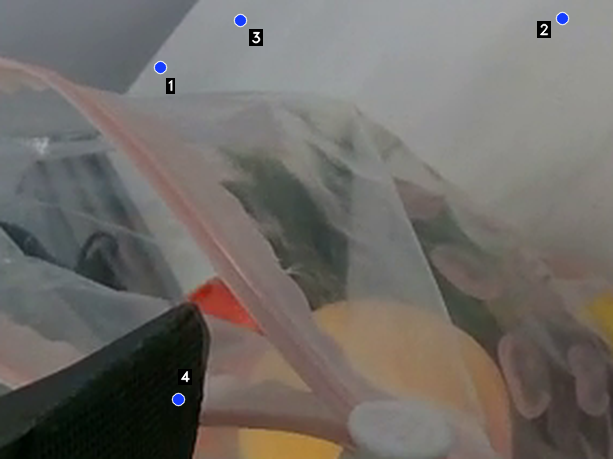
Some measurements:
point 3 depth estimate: 76.9 cm
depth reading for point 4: 13.3 cm
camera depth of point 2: 50.7 cm
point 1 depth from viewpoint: 83.4 cm
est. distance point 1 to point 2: 44.2 cm
